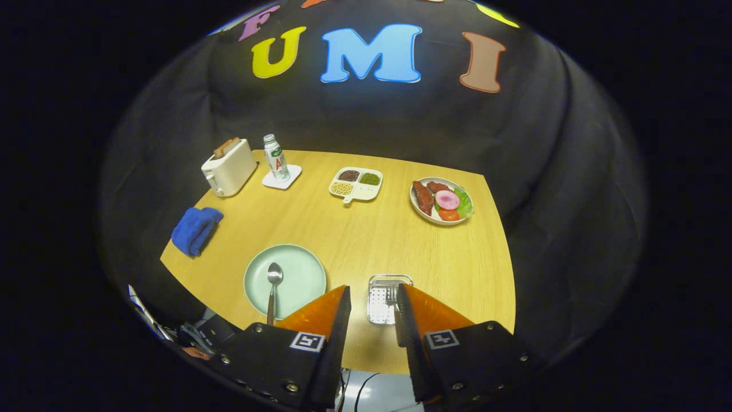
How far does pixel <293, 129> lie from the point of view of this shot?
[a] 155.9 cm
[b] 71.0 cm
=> [b]
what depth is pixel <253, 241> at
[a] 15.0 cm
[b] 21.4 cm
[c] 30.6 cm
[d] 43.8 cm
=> [d]
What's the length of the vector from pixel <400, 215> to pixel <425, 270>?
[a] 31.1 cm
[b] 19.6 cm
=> [b]
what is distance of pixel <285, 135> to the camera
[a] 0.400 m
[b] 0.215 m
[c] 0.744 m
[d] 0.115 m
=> [c]
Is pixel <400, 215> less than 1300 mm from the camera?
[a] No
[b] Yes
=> [b]
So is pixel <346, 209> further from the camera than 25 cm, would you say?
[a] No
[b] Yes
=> [b]
